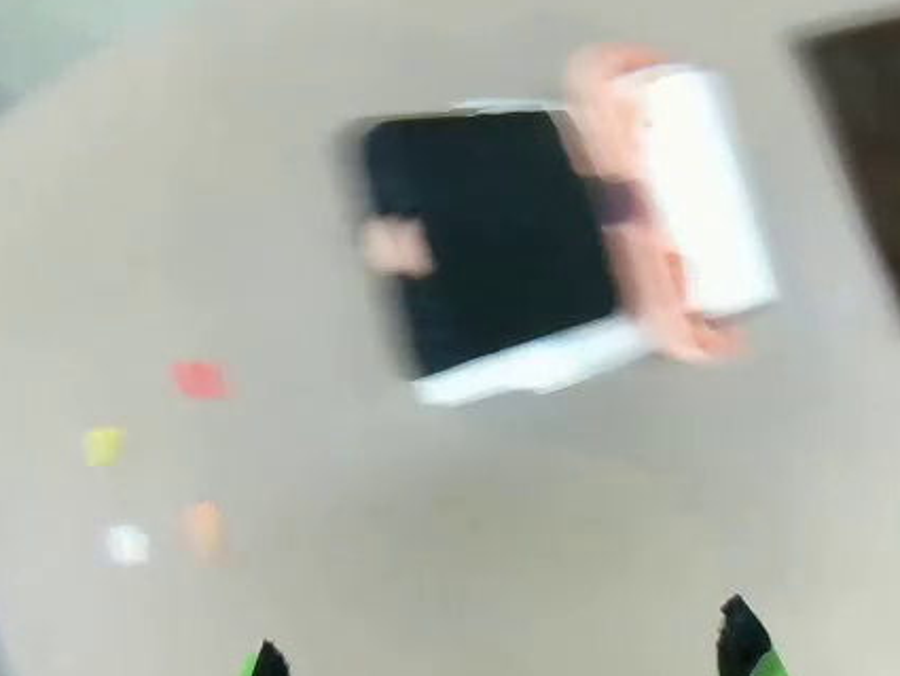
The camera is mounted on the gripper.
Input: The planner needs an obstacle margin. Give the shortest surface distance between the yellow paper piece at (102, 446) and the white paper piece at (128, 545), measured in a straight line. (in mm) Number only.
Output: 36
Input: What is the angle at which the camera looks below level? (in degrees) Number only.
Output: 80
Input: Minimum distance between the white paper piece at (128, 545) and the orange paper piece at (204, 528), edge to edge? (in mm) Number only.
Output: 28
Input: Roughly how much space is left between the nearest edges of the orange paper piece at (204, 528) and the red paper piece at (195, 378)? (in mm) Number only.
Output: 58
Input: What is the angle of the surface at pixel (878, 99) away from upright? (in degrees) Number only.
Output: 87
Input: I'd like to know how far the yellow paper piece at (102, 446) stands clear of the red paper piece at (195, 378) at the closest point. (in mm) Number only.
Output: 47
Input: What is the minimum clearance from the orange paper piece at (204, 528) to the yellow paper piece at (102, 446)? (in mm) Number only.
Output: 53
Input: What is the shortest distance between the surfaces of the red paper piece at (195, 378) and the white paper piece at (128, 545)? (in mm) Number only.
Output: 86
